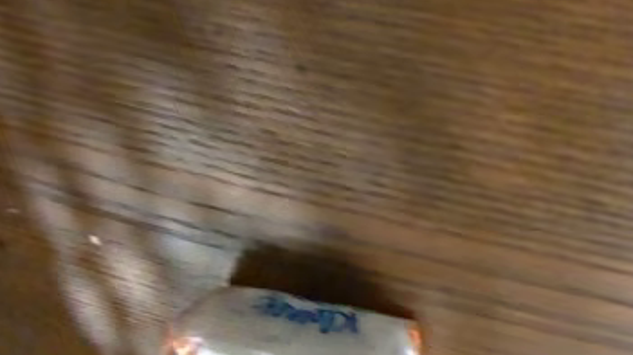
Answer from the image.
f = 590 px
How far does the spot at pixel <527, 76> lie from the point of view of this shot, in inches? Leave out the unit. 3.8
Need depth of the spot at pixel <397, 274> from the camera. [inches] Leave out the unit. 5.0
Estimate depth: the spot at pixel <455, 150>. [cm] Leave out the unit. 10.8
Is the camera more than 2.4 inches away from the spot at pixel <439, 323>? yes
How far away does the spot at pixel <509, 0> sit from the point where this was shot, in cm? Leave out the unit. 9.2
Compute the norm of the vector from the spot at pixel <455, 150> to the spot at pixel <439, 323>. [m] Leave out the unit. 0.043
